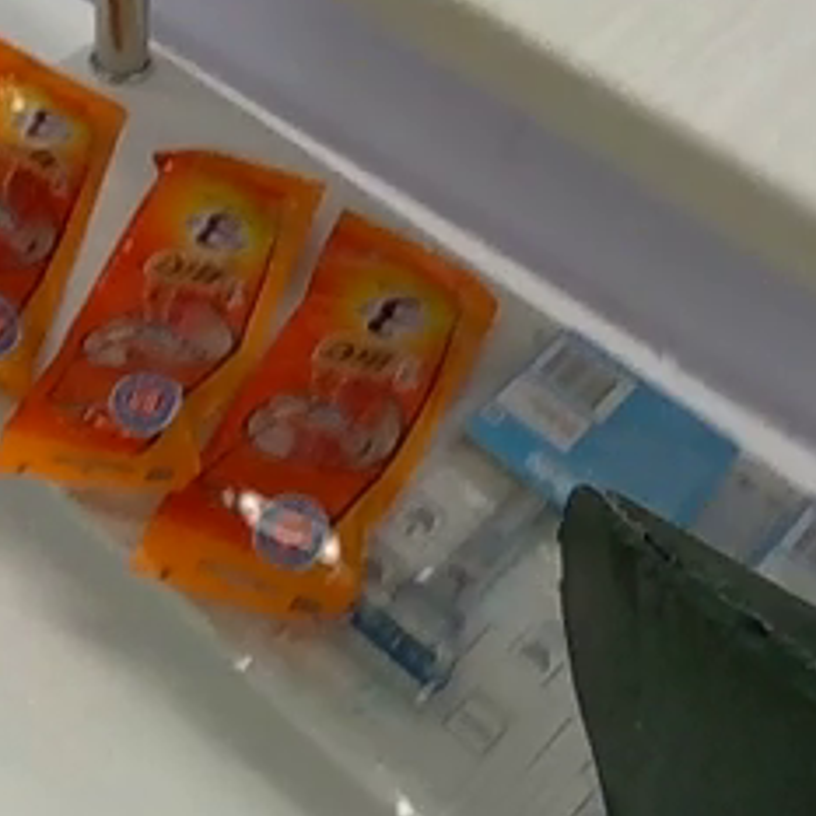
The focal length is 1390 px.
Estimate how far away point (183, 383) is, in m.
0.500
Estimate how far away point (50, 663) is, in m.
0.520
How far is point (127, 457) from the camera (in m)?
0.474
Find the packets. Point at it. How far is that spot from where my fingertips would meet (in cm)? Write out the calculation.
Where the fingertips would meet: pixel (158, 529), depth ≈ 14.9 cm
Packets: pixel (183, 323), depth ≈ 52.7 cm
Forward = object depth - fingertip depth = 52.7 - 14.9 = 37.8 cm
Right of the fingertips ≈ -0.4 cm
Down from the fingertips ≈ -2.9 cm
Total distance = sqrt(forward^2 + right^2 + down^2) = sqrt(37.8^2 + (-0.4)^2 + (-2.9)^2) = 37.9 cm
